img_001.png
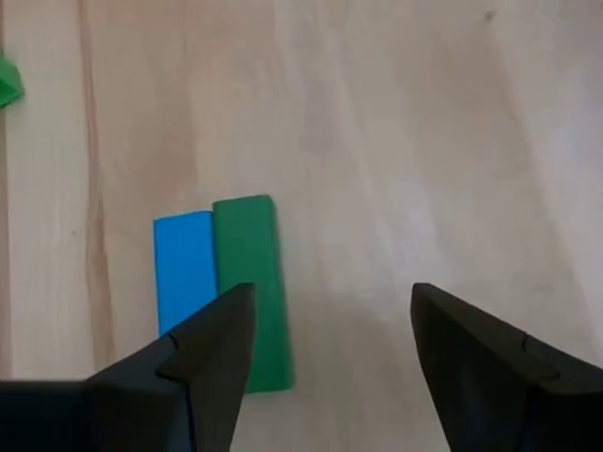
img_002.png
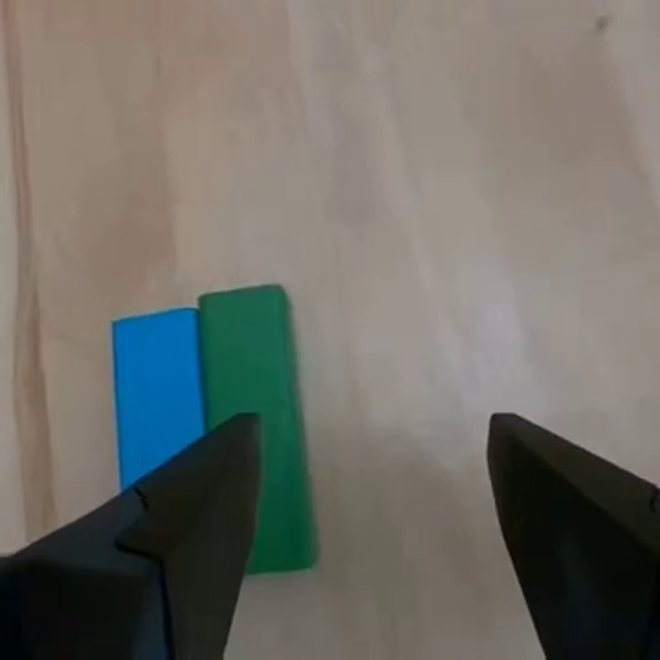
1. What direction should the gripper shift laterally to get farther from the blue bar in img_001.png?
right
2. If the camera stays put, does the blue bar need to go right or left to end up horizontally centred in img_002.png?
right
